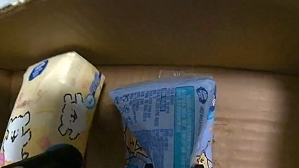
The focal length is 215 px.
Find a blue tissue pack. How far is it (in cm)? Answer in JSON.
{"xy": [171, 130], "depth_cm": 10.2}
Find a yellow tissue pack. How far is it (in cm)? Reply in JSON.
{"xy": [53, 116], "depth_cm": 11.6}
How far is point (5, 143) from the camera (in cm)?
11.0
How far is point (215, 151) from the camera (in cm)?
15.0
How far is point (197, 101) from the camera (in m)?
0.106
